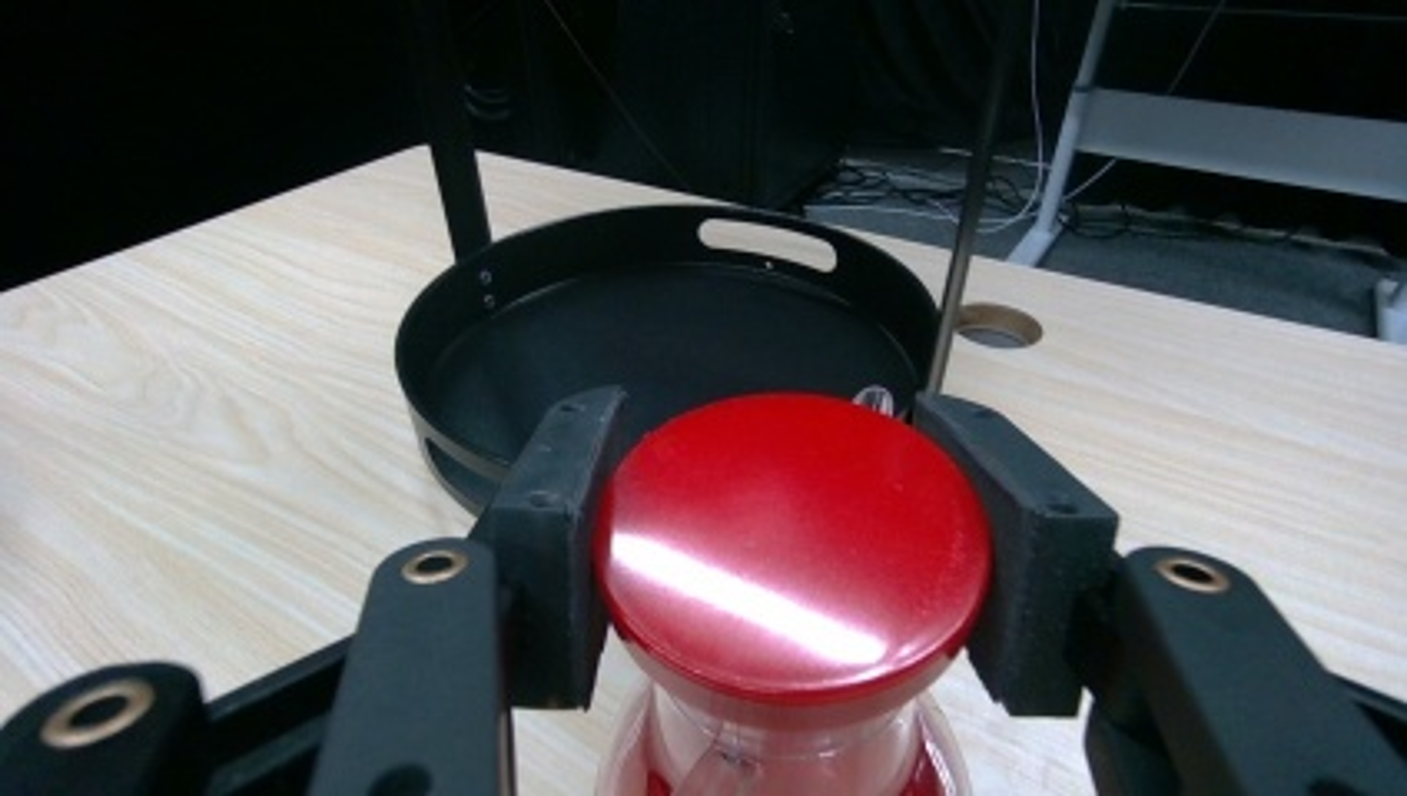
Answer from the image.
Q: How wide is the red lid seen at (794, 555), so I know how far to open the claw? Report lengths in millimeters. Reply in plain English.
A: Edge to edge, the red lid seen at (794, 555) spans 40 mm.
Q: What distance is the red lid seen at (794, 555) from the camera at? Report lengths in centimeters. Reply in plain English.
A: The red lid seen at (794, 555) lies at roughly 7.2 cm from the camera.
